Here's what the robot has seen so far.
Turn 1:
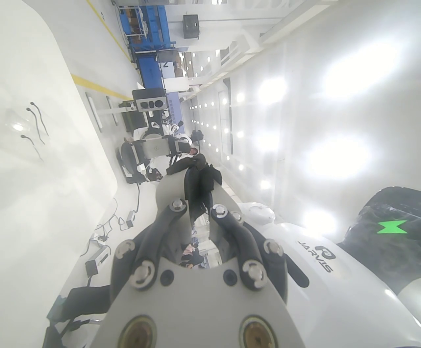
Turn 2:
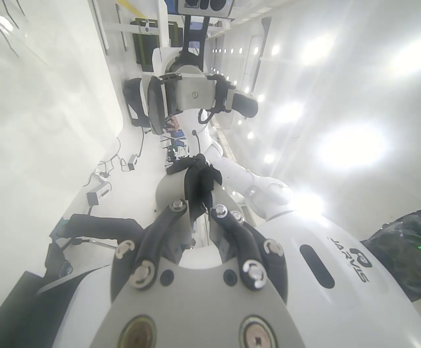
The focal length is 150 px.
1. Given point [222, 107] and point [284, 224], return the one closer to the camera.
point [222, 107]
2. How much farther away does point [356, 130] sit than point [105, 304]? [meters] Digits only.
2.69
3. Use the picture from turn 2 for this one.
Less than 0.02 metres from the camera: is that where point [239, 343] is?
No
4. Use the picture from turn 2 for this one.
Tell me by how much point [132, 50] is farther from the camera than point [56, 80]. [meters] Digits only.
2.10
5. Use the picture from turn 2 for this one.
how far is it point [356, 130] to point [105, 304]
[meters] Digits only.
4.37
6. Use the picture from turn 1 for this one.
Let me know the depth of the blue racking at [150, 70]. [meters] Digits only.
5.50
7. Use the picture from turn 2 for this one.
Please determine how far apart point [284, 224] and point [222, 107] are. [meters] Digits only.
0.30
